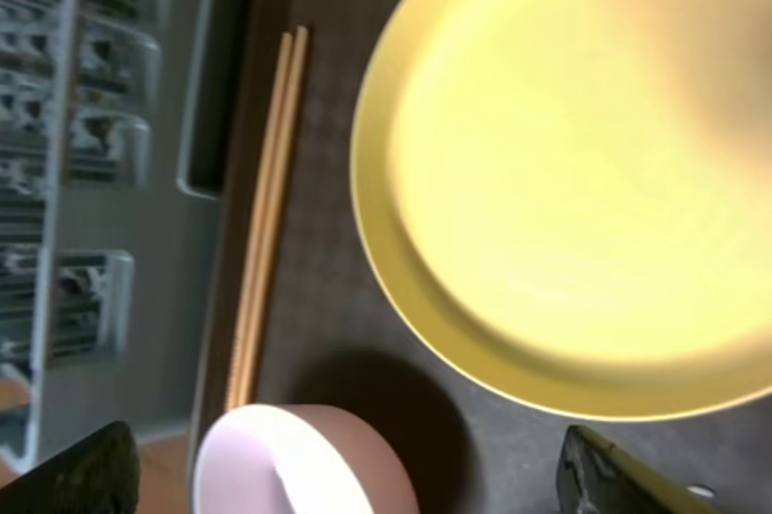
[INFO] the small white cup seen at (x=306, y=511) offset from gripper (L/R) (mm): left by 19
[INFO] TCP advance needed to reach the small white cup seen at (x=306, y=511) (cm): 13.8
